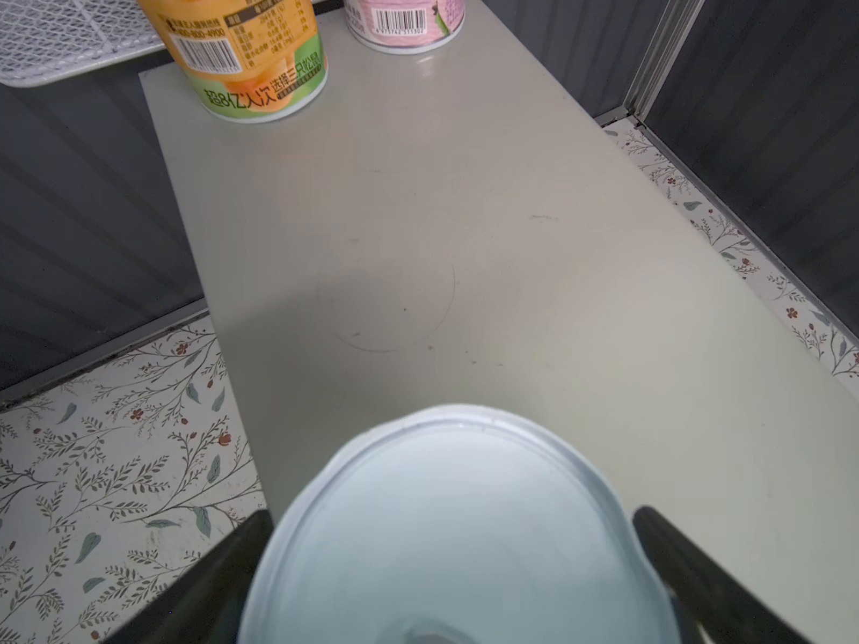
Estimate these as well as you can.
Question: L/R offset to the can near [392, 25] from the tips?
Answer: Estimate: 3.0 centimeters left.

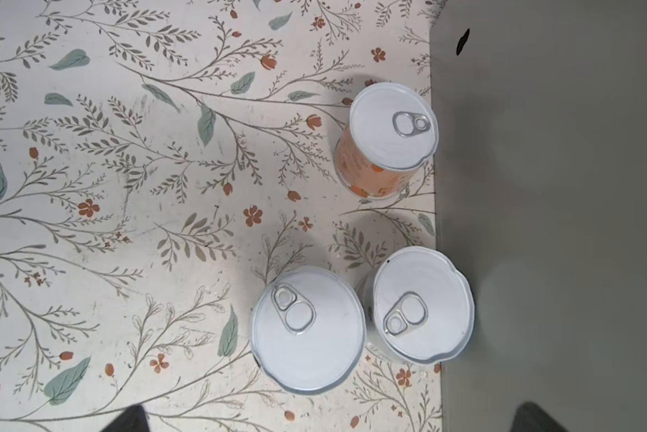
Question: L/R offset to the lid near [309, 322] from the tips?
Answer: Estimate: 1.1 centimeters left.

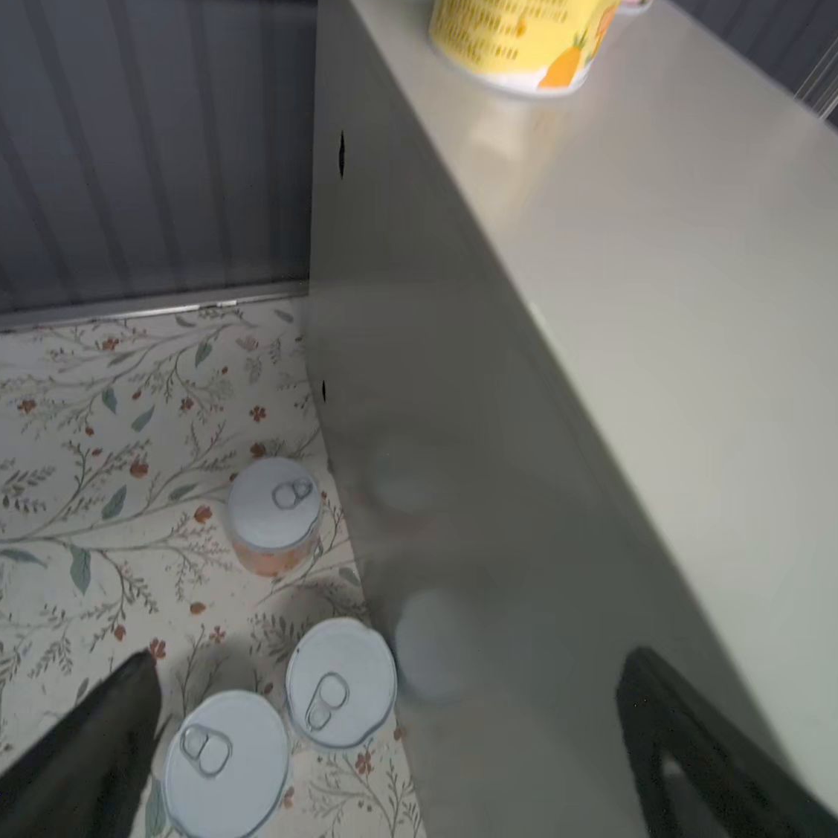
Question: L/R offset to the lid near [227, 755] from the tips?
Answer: Estimate: 9.8 centimeters left.

